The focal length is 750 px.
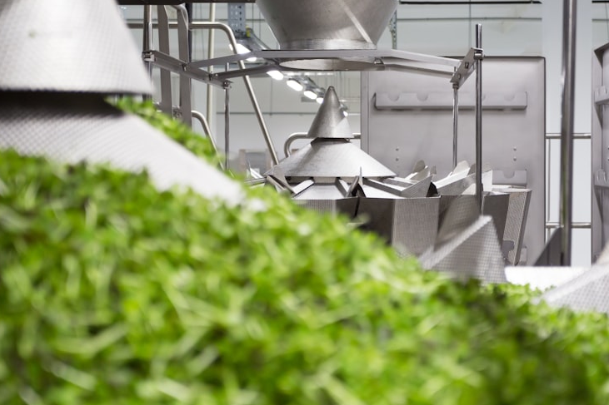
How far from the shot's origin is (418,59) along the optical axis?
2.22 metres

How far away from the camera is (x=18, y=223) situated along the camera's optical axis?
2.53 feet

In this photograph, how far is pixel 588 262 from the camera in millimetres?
6398

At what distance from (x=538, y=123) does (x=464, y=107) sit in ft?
1.63

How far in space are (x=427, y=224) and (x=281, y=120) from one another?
17.1 m

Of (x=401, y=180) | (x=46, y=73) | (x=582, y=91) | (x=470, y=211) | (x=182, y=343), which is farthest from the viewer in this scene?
(x=582, y=91)

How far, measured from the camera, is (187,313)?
2.27 feet

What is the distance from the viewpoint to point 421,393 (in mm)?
632

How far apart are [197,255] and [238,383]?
0.16 meters

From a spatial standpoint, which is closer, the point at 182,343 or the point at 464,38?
the point at 182,343

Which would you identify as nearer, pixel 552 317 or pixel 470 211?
pixel 552 317

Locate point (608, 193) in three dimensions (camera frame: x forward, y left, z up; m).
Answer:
(5.08, -2.08, 0.06)

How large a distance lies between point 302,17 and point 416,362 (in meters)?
1.93

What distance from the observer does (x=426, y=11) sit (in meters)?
12.2

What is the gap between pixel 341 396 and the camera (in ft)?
2.05

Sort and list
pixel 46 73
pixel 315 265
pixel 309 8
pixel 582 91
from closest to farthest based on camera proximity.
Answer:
pixel 315 265
pixel 46 73
pixel 309 8
pixel 582 91

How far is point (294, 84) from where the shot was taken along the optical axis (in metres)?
10.7

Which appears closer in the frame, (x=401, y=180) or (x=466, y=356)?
(x=466, y=356)

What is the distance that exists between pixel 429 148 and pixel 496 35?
9.42m

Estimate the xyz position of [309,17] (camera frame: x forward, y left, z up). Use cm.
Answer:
(245, -2, 60)

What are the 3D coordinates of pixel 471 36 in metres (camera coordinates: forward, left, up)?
(12.86, -2.87, 2.87)

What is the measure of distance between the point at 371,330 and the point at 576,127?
8852mm

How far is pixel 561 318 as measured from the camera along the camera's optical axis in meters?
1.05
